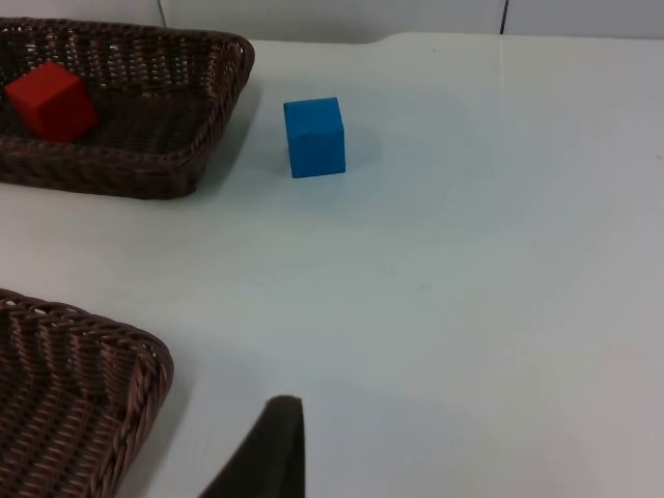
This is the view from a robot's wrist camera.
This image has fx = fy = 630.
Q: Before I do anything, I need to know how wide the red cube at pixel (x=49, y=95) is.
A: 6.4 cm
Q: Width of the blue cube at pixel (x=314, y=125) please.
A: 5.0 cm
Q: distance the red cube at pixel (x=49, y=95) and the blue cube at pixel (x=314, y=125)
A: 23.5 cm
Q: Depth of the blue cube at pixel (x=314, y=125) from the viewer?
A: 55.2 cm
